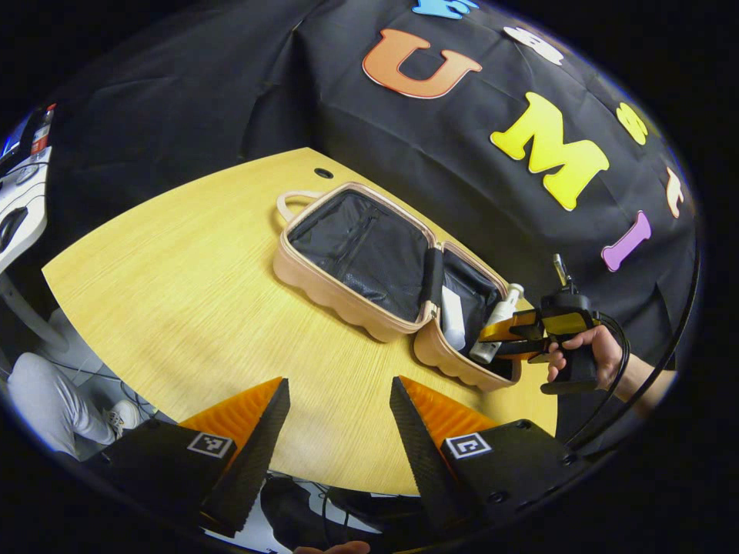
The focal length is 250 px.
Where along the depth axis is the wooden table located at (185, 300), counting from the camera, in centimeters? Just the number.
19.9
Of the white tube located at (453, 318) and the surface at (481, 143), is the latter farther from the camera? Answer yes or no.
yes
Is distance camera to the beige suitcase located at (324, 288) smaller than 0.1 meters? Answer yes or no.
no
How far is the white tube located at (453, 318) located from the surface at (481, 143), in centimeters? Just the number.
51.4
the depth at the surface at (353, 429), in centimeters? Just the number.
20.9
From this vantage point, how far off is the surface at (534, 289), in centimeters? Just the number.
73.3
